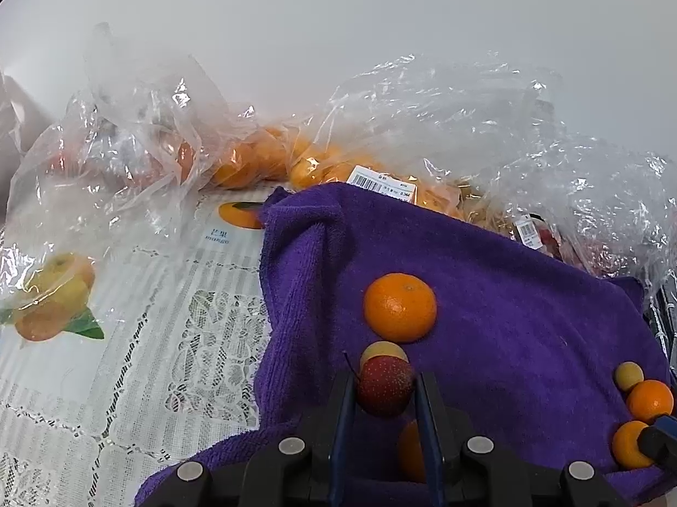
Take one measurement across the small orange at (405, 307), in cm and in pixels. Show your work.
Physical size ~ 4.0 cm
Edge pixels: (363, 307), (436, 307)
Apparent size = 436 - 363 = 73 px
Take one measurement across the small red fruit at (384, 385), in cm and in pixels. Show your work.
Physical size ~ 2.2 cm
Edge pixels: (380, 416), (389, 356)
Apparent size = sqrt((389 - 380)**2 + (416 - 356)**2) = 61 px
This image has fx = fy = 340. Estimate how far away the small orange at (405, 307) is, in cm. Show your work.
Depth = focal length * physical size / apparent size = 340 * 4.0 / 73 = 18.6 cm
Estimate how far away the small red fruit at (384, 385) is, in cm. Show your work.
Depth = focal length * physical size / apparent size = 340 * 2.2 / 61 = 12.3 cm
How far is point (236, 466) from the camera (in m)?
0.072
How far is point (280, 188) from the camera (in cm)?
24.9
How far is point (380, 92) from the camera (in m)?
0.284
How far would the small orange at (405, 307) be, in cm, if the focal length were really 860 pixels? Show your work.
Depth = focal length * physical size / apparent size = 860 * 4.0 / 73 = 47.1 cm
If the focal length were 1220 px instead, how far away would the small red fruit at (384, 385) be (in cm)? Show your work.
Depth = focal length * physical size / apparent size = 1220 * 2.2 / 61 = 44.0 cm
